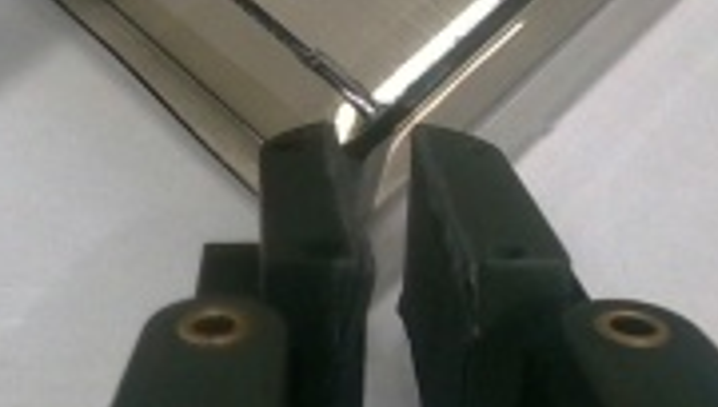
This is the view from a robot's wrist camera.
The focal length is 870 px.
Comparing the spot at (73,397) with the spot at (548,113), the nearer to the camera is the spot at (73,397).
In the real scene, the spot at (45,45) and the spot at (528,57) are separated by 2.8 inches, point to point.
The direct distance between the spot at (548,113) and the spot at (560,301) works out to 2.5 inches.
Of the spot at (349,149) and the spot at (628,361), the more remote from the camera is the spot at (349,149).
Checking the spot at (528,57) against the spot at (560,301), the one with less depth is the spot at (560,301).
